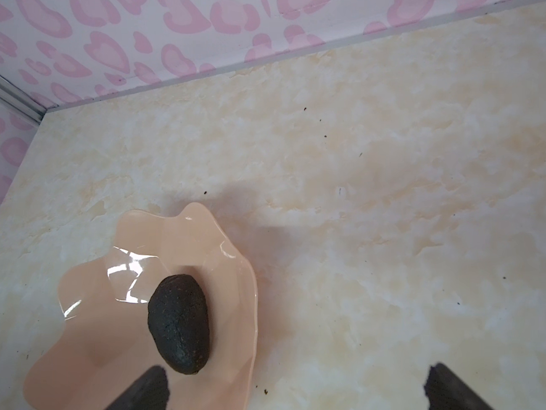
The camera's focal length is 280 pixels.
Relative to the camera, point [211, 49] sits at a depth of 48.9cm.
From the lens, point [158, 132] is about 48.1cm away.
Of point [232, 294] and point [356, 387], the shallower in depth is point [356, 387].
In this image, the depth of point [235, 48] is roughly 48.1cm.
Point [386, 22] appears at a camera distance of 39.9cm.
